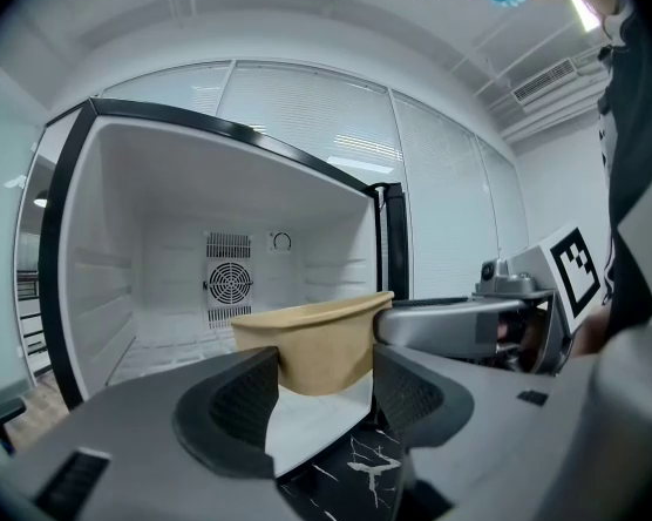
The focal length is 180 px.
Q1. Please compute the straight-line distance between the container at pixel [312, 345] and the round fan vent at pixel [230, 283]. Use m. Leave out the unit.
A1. 0.291

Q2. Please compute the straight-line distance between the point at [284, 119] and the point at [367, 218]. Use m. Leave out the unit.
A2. 0.872

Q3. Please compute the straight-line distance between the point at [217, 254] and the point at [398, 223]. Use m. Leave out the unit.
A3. 0.342

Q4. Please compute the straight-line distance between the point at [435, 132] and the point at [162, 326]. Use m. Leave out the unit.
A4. 1.805

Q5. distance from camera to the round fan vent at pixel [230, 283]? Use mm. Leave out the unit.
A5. 314

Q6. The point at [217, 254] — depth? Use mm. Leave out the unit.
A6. 311

